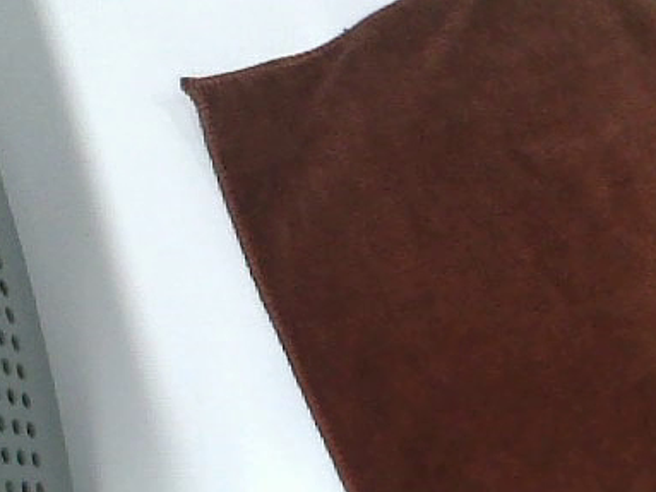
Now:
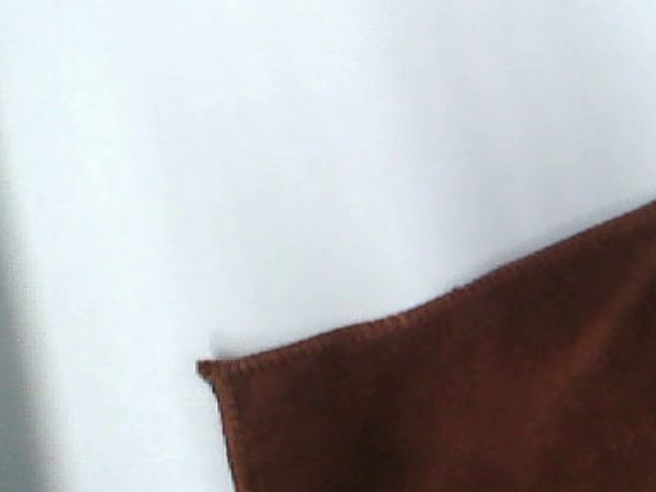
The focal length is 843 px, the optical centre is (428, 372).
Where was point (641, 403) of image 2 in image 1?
[474, 90]
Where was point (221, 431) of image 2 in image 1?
[202, 134]
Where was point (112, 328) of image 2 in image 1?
[125, 77]
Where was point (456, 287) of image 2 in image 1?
[349, 30]
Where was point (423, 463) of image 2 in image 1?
[337, 141]
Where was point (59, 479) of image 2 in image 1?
[96, 174]
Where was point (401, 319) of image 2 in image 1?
[315, 54]
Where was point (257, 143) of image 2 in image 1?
out of view
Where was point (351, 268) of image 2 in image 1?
[280, 25]
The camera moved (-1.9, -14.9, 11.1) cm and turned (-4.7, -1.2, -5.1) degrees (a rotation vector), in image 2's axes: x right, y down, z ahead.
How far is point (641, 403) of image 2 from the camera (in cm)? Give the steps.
In image 1: (474, 90)
Lens distortion: small
With the camera's turn undone = (474, 90) rotated by (4.7, 1.2, 5.1) degrees = (522, 17)
Parallax in y = 17 - 403 = -386 px
Pixels from centre = 17 - 372 = -355 px
Depth = (focal length × move down - pixels from centre × move ahead) / parallax = (843 × (-14.9) - (-355) × 11.1) / (-386) = (-12560.7 - (-3940.5)) / (-386) = -8620.2 / (-386) = 22.3 cm
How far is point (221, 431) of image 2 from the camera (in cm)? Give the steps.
In image 1: (202, 134)
Lens distortion: small
With the camera's turn undone = (202, 134) rotated by (4.7, 1.2, 5.1) degrees = (240, 40)
Parallax in y = 40 - 431 = -391 px
Pixels from centre = 40 - 372 = -332 px
Depth = (focal length × move down - pixels from centre × move ahead) / parallax = (843 × (-14.9) - (-332) × 11.1) / (-391) = (-12560.7 - (-3685.2)) / (-391) = -8875.5 / (-391) = 22.7 cm
